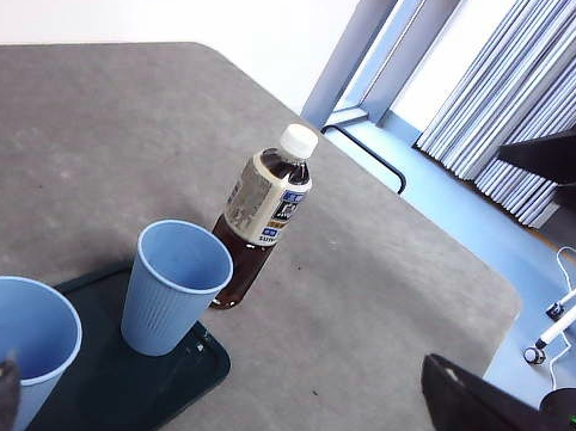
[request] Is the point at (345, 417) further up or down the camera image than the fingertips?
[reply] down
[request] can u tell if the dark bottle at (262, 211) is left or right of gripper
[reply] right
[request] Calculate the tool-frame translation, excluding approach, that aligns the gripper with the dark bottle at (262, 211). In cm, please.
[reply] right by 3.6 cm, down by 8.0 cm
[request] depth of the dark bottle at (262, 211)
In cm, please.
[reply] approx. 51.2 cm
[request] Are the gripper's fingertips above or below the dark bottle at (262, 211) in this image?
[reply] below
